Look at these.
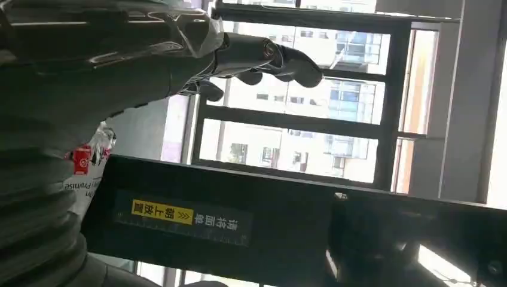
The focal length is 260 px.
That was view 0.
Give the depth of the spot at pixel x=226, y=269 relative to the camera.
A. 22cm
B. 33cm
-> B
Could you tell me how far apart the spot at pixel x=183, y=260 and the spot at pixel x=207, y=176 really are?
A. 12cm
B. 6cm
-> A
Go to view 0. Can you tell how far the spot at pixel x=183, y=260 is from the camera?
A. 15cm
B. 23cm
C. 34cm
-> C
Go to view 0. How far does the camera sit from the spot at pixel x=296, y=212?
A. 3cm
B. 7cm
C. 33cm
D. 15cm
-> C
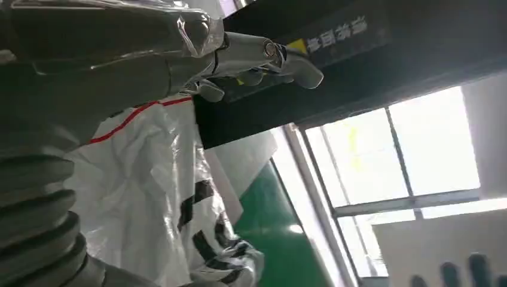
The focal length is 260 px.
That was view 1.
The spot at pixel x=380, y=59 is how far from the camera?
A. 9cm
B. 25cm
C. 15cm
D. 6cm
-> B
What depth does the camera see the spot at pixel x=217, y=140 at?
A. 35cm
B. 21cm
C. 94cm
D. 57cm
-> A
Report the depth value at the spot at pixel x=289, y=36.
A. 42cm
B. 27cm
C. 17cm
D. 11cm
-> B
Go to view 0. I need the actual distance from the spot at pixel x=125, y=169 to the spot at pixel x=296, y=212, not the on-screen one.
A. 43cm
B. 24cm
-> B
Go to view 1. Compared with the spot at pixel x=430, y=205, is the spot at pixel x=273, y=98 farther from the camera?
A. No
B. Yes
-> A
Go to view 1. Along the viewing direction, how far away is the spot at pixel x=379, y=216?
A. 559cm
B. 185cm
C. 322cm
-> B
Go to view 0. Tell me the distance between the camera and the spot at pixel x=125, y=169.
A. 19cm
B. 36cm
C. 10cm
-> B
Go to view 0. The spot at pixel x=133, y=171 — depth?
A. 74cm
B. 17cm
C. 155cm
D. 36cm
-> D
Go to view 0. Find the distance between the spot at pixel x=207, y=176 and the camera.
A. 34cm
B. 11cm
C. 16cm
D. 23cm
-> A
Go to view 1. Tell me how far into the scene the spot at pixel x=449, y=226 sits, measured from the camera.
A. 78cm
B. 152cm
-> B
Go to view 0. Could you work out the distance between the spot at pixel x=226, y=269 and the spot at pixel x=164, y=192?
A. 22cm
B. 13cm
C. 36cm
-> B
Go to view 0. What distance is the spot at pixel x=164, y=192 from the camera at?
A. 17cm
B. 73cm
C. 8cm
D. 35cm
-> D
